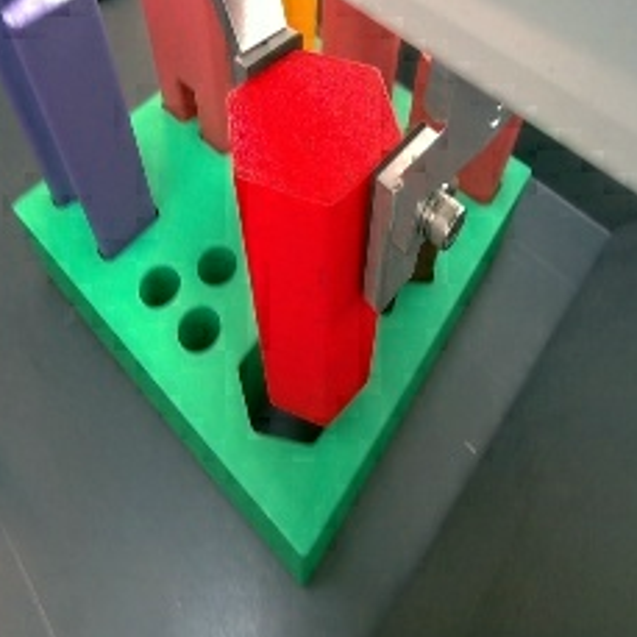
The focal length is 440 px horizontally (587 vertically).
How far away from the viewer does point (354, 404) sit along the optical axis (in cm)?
20.3

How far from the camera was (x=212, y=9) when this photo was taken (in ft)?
0.72

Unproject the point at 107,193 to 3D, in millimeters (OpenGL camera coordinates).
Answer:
(-108, 48, -216)

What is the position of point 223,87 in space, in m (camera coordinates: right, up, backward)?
(-0.055, 0.101, -0.247)

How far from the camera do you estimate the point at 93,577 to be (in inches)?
8.37

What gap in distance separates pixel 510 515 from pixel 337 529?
3.26 inches

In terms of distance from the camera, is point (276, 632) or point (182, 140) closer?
point (276, 632)

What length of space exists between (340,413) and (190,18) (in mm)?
176

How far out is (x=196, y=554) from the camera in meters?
0.22

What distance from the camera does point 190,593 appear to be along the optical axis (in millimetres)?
211

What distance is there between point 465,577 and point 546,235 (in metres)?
0.21

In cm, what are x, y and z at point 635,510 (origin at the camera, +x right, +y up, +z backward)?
(12.3, -5.6, -17.2)

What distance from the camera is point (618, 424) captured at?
203 mm

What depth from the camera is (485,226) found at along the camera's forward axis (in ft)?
0.84

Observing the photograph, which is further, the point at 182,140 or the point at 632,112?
the point at 182,140

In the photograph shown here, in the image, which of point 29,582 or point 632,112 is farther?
point 29,582

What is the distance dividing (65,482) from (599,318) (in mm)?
313

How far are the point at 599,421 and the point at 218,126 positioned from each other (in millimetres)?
238

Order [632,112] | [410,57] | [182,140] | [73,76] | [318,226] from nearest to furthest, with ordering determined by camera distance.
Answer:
1. [632,112]
2. [318,226]
3. [73,76]
4. [182,140]
5. [410,57]

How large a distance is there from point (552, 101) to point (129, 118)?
19.8 cm

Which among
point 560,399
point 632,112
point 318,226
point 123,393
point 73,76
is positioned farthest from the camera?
point 123,393

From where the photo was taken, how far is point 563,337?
10.56 inches

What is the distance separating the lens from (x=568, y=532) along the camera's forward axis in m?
0.18
